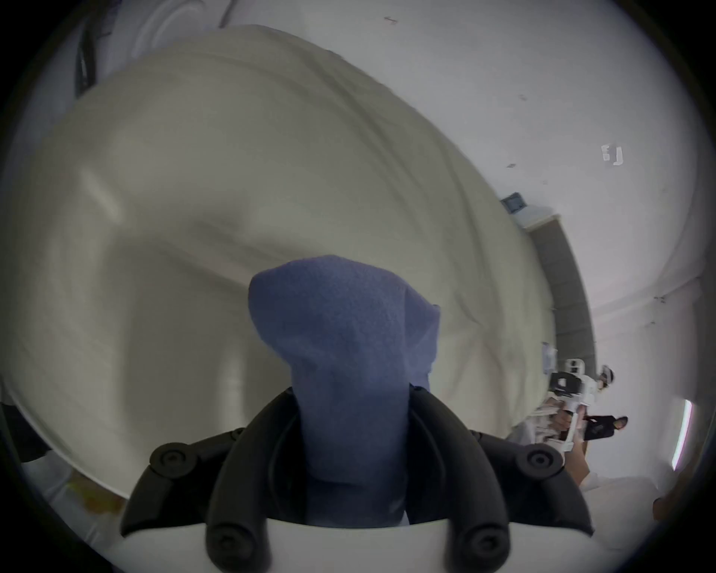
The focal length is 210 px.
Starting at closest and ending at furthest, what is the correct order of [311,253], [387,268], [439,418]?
[439,418] < [311,253] < [387,268]

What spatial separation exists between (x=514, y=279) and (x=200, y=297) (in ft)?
2.245

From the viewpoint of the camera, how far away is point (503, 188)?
3.388 ft

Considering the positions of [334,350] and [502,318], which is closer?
[334,350]

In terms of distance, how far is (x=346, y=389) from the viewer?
76mm

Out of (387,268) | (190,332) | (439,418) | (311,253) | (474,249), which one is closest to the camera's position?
(439,418)

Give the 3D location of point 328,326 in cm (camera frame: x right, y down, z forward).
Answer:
(-1.2, 1.5, 8.2)

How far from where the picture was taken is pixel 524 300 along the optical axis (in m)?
0.535

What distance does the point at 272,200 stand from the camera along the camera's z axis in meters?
0.180

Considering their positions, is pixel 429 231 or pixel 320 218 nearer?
pixel 320 218

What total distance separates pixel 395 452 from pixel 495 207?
0.787 meters

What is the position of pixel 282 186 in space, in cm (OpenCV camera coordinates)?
(-7.6, -10.2, 19.0)

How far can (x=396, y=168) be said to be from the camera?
0.306 m

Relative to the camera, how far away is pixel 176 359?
0.109 m

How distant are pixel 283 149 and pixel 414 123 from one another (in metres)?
0.425

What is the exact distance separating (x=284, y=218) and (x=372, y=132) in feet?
0.835

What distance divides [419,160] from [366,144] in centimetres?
13.7

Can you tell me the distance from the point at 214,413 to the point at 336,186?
25.1 centimetres

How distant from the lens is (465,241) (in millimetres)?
367

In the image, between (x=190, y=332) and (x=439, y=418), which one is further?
(x=190, y=332)

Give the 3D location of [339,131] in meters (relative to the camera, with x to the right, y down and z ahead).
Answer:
(-0.028, -0.229, 0.257)

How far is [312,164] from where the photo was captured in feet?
0.710

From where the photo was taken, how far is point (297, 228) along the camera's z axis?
7.42 inches
